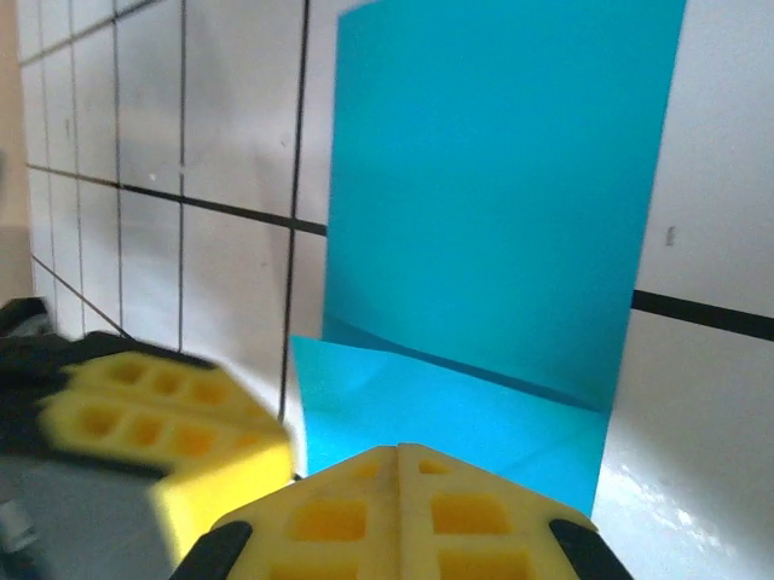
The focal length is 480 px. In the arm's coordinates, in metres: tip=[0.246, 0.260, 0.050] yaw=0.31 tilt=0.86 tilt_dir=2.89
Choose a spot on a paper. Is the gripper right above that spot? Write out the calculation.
Paper: pixel (496, 206)
Spot straight below the gripper: (505, 423)
Gap right in the picture ≈ -0.001 m
Gap up in the picture ≈ 0.055 m
Picture right, in the arm's axes = (cos(yaw), sin(yaw)) = (cos(0.31), sin(0.31)) = (0.952, 0.305)
Picture up, in the arm's axes = (-sin(yaw), cos(yaw)) = (-0.305, 0.952)
Move = gap right × picture right + gap up × picture up = -0.001 × (0.952, 0.305) + 0.055 × (-0.305, 0.952) = (-0.018, 0.052) m
Target = tip + move = (0.246, 0.260) + (-0.018, 0.052) = (0.228, 0.312) m
Distance to move = √((-0.018)² + 0.052²) = 0.055 m
Lined up (within 0.02 m)? 0.055 ≥ 0.02, so no
